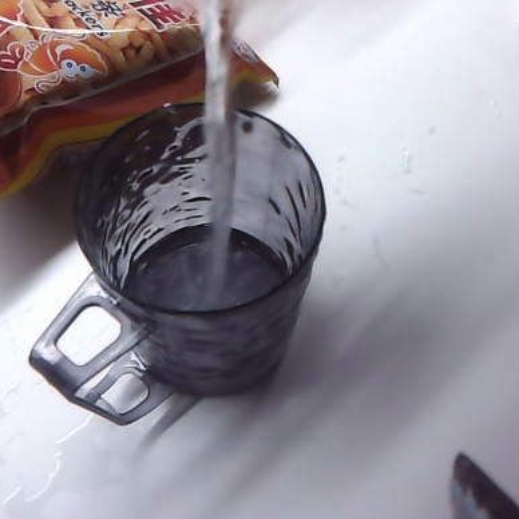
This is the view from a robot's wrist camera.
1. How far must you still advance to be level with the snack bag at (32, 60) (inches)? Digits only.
7.3
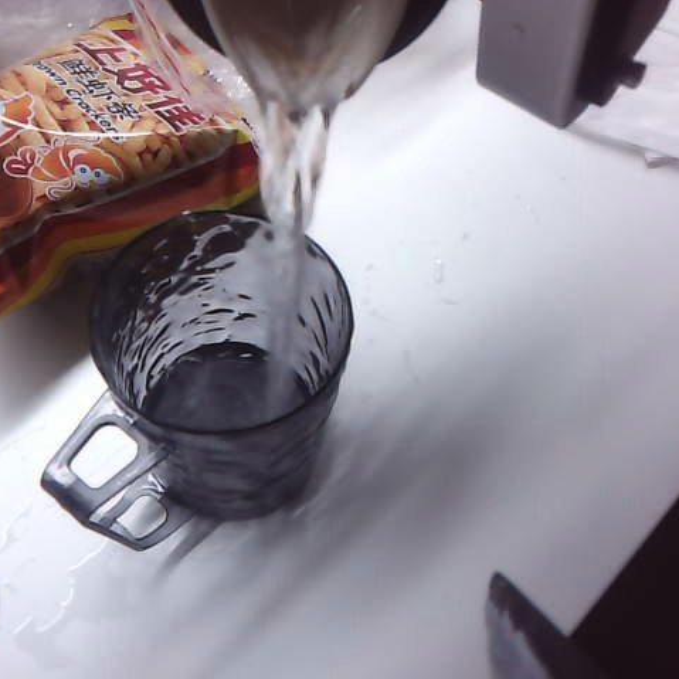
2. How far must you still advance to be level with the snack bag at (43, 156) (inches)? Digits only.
7.4
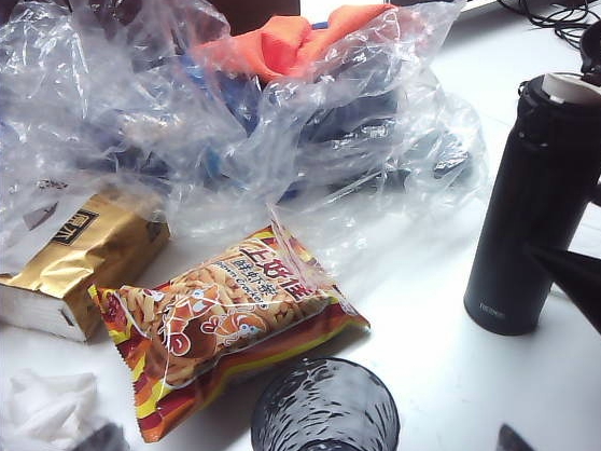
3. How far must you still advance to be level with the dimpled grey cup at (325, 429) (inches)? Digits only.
6.2
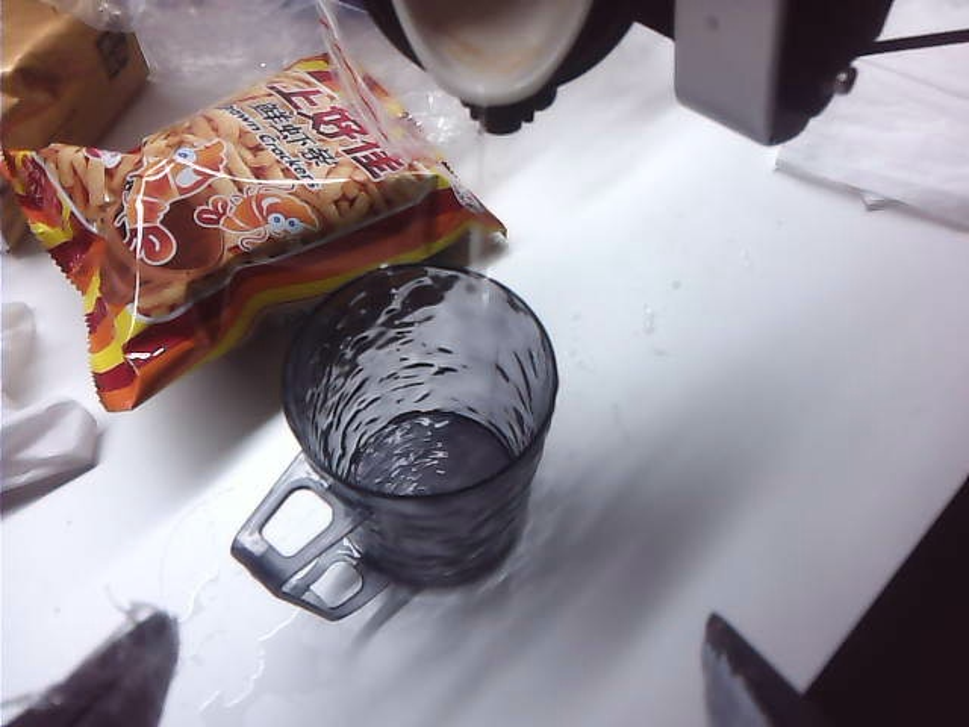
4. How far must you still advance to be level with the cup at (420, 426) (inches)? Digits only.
6.3
